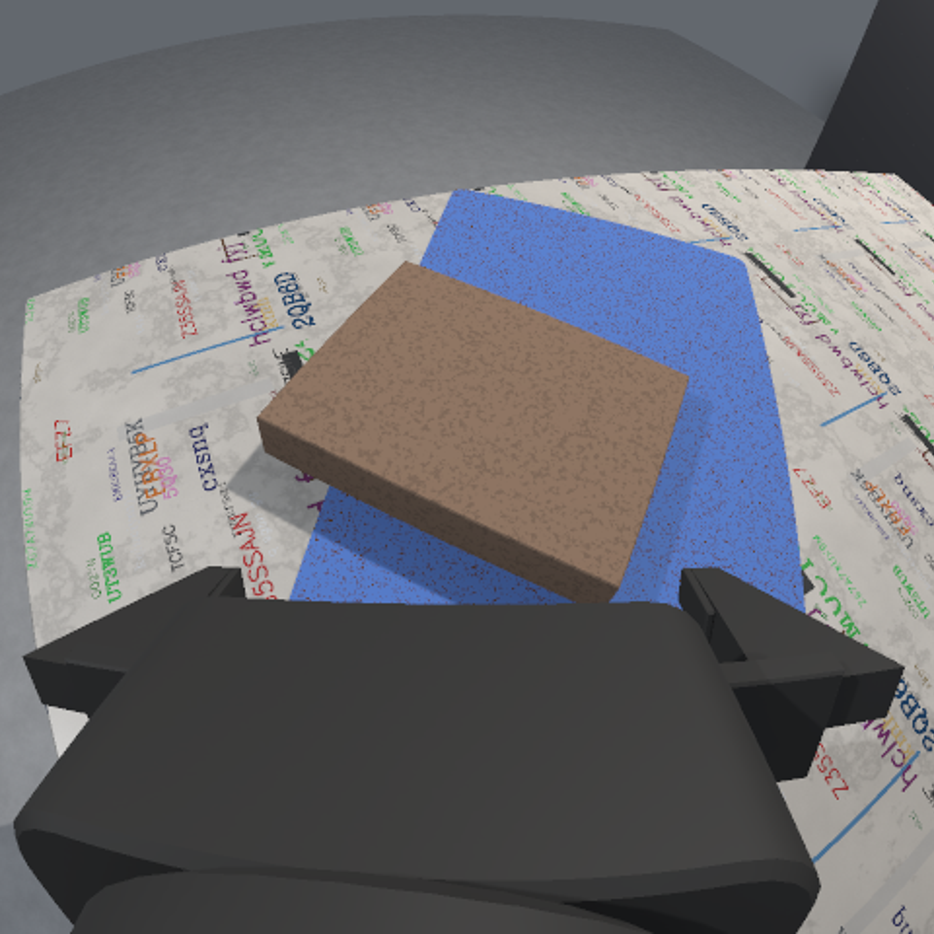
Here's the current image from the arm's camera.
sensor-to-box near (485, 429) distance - 12.4 inches
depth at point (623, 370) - 14.0 inches
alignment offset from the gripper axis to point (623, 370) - 3.2 inches to the right / 0.4 inches up
